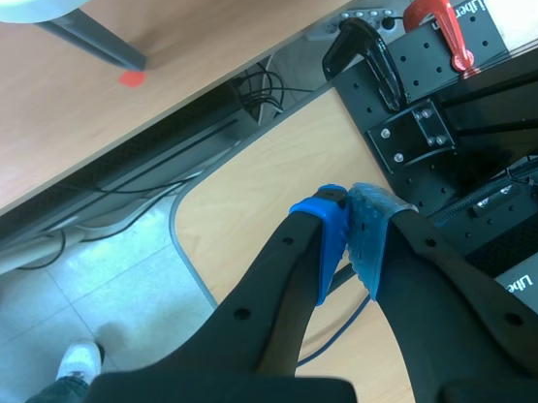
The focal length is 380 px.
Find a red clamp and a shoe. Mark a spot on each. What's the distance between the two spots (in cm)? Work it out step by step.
Red clamp: pixel (431, 1), depth ≈ 40.9 cm
Shoe: pixel (82, 358), depth ≈ 105.1 cm
Difference across the image ≈ 102.7 cm
Depth difference = 105.1 - 40.9 = 64.2 cm
Distance = √(difference across the image² + depth difference²) = √(102.7² + 64.2²) = 121.1 cm
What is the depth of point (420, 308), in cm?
9.0
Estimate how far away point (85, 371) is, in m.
1.04
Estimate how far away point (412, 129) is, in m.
0.41
